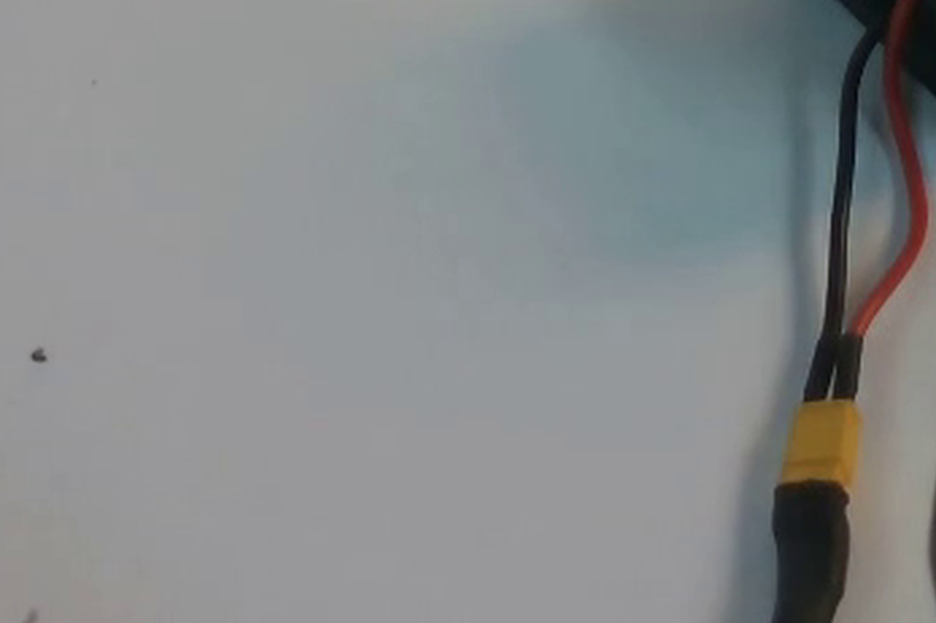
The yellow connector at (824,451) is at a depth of two hundred forty-three millimetres.
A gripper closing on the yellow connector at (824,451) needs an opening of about ten millimetres.
